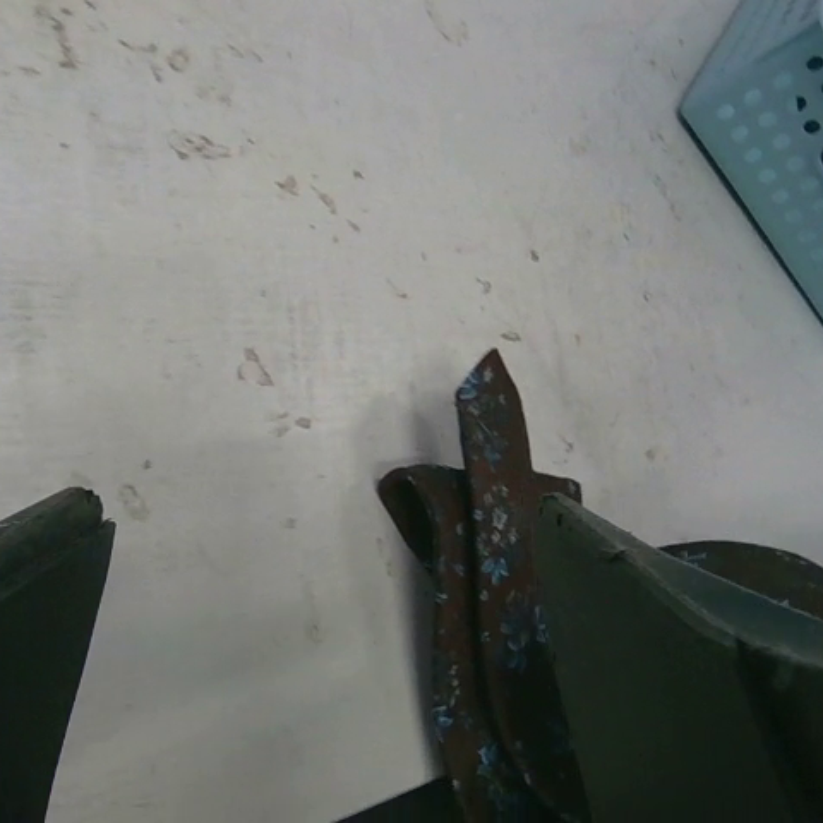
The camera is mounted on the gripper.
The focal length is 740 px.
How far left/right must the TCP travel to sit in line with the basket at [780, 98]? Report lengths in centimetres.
22.9 centimetres to the right, approximately.
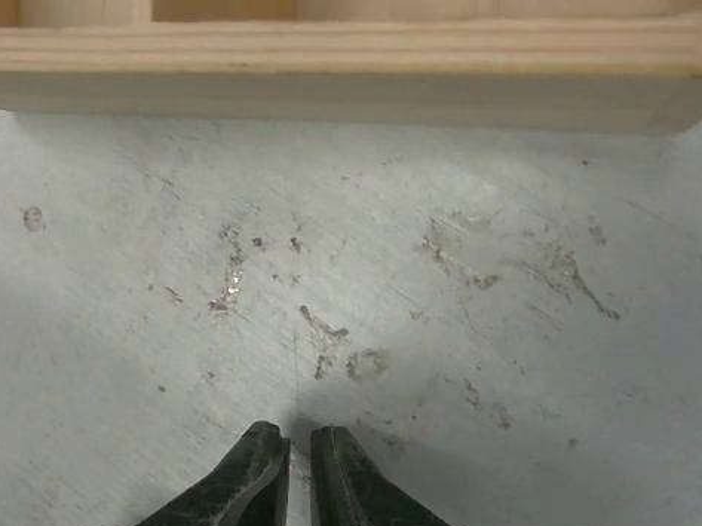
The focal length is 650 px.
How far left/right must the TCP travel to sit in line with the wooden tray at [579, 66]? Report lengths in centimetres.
3.4 centimetres to the right, approximately.
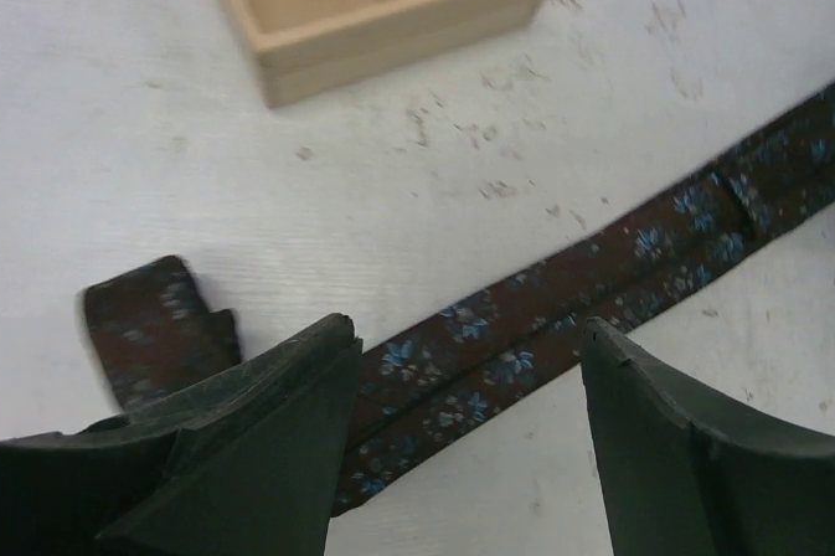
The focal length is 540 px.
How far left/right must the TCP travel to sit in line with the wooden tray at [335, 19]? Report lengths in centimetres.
6.1 centimetres to the left, approximately.
